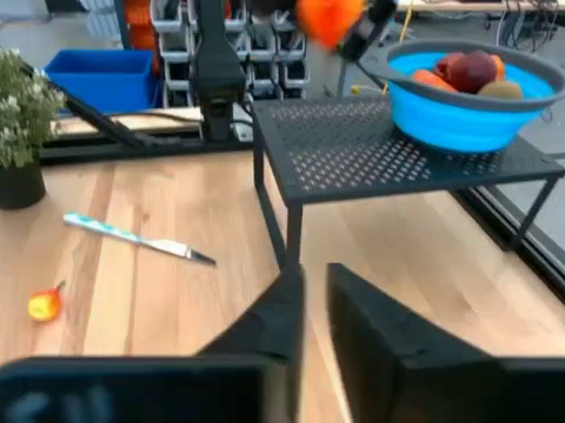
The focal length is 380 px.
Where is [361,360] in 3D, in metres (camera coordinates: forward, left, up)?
(0.075, -0.016, -0.029)

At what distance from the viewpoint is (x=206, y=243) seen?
0.495 meters

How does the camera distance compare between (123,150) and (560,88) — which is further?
(123,150)

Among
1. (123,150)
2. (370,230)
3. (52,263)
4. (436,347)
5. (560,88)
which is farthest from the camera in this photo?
(123,150)

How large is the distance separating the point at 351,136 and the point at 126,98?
1.904m

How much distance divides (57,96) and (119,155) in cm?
15.2

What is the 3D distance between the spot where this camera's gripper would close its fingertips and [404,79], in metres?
0.334

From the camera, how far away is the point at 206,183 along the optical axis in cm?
59.4

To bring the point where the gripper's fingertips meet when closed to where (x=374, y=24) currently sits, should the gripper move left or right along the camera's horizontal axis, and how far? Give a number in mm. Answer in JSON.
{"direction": "right", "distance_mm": 63}

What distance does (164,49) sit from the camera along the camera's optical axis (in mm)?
2031

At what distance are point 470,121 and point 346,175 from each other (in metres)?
0.134

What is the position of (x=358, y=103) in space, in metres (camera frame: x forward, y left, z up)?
(0.525, -0.104, 0.148)

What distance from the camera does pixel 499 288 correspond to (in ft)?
1.527

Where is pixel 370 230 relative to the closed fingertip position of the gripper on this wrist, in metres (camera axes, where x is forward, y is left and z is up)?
(0.423, -0.113, -0.008)

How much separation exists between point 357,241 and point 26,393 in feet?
1.627

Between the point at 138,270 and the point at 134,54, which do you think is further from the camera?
the point at 134,54

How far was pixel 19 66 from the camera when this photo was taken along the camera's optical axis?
1.509 ft

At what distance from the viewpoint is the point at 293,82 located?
7.433 ft

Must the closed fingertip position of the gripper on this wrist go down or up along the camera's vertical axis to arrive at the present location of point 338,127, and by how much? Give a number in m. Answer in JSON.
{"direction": "up", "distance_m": 0.123}

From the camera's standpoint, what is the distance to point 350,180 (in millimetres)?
386

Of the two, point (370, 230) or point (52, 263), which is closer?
point (52, 263)

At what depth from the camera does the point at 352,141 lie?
44.6 centimetres

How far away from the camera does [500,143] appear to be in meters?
0.422

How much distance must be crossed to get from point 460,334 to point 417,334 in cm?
40.4

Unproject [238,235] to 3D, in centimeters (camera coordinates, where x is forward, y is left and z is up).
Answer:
(51.0, 5.9, -3.2)

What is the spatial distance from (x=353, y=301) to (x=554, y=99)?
398 millimetres

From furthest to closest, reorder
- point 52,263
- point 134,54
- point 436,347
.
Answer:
point 134,54
point 52,263
point 436,347
